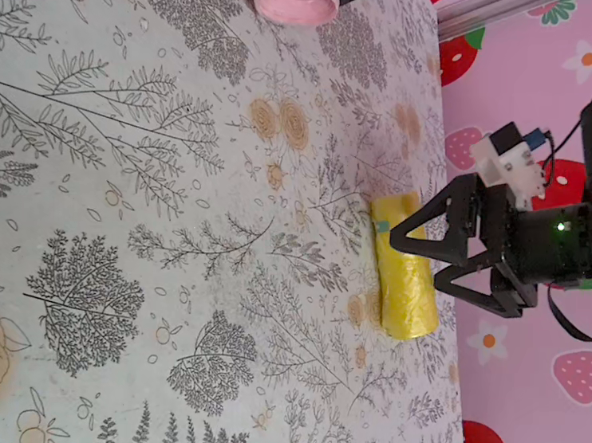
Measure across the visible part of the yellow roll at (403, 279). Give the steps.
True span ≈ 13.3 cm
Edge pixels: (392, 196), (412, 338)
Span in pixels = √((412 − 392)² + (338 − 196)²) = 143 px
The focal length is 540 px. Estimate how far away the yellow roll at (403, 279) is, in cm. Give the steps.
Depth = focal length × true span / span in pixels = 540 × 13.3 / 143 = 50.2 cm
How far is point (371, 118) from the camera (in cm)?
55.4
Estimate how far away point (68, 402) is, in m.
0.24
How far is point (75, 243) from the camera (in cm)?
25.2
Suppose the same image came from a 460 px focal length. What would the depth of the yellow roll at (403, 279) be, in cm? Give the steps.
Depth = focal length × true span / span in pixels = 460 × 13.3 / 143 = 42.8 cm
